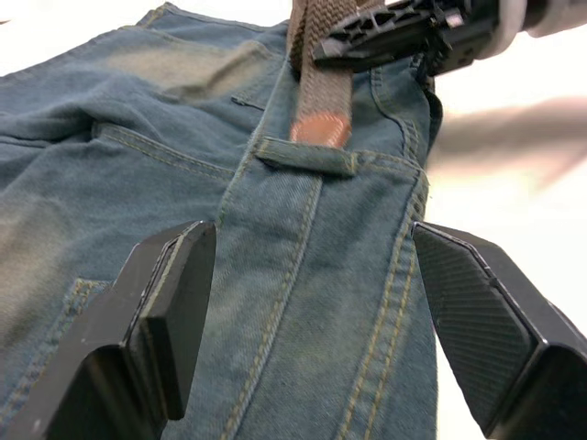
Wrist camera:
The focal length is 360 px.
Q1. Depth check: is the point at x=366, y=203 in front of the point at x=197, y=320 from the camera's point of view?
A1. no

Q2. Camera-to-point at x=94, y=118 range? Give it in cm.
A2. approximately 26.4 cm

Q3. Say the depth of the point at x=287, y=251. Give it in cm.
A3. approximately 17.9 cm

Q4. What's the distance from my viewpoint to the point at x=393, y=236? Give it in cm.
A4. approximately 18.3 cm

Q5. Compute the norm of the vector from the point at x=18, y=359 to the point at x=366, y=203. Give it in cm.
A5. approximately 17.7 cm

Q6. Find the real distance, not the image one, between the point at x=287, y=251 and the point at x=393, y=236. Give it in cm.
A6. approximately 5.5 cm

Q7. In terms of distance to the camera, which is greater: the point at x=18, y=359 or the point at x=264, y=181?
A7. the point at x=264, y=181

